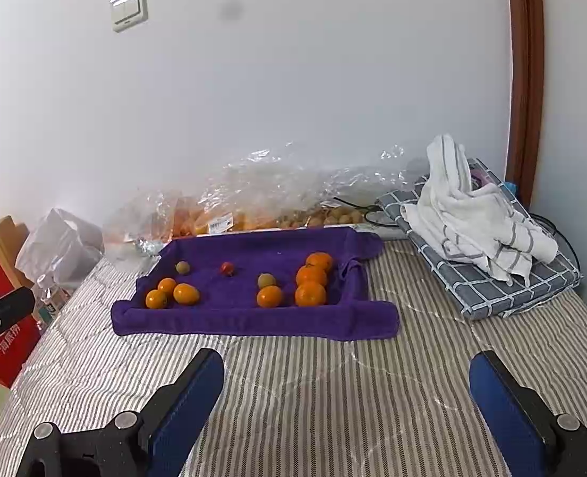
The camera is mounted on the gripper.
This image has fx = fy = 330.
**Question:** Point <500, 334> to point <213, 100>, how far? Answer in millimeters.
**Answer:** Roughly 638 mm in a straight line.

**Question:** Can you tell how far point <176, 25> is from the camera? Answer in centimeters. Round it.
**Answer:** Depth: 53 cm.

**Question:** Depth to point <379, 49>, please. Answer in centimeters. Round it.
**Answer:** Point <379, 49> sits about 53 cm away.

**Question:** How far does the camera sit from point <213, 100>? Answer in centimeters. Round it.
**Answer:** Estimated at 61 cm.

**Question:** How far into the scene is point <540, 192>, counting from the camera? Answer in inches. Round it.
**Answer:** Roughly 21 in.

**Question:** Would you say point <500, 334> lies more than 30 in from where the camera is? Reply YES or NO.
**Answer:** NO

